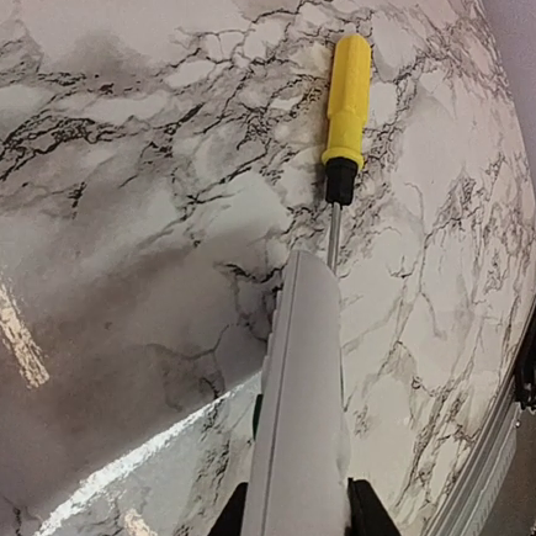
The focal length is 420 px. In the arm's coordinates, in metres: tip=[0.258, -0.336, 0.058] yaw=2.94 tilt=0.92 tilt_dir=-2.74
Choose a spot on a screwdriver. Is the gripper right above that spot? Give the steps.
Screwdriver: pixel (349, 90)
Where the gripper would land: (184, 447)
Gap right in the picture: about 0.078 m
Gap up in the picture: about 0.149 m
Picture right, in the arm's axes = (cos(yaw), sin(yaw)) = (cos(2.94), sin(2.94)) = (-0.980, 0.200)
Picture up, in the arm's axes = (-sin(yaw), cos(yaw)) = (-0.200, -0.980)
Move = gap right * picture right + gap up * picture up = 0.078 * (-0.980, 0.200) + 0.149 * (-0.200, -0.980) = (-0.106, -0.130) m
Target = tip + move = (0.258, -0.336) + (-0.106, -0.130) = (0.152, -0.466) m
Length of the move = sqrt((-0.106)^2 + (-0.130)^2) = 0.168 m
Lined up (within 0.02 m)? 0.168 >= 0.02, so no
